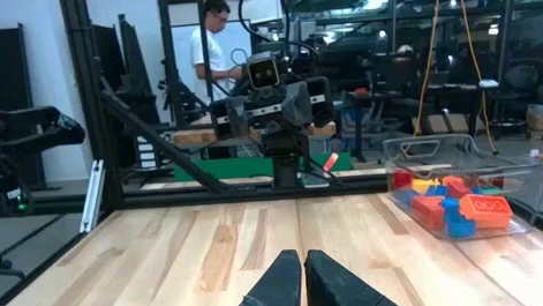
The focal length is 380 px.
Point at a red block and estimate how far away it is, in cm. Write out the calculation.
Location: (428, 211)
Edge pixels: (427, 196), (427, 228)
Apparent size = 228 − 196 = 32 px
Actual size ≈ 5.3 cm
Depth = focal length × actual size / apparent size = 380 × 5.3 / 32 = 62.9 cm
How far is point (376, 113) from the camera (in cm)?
440.4
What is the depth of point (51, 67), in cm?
415.4
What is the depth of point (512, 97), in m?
4.564
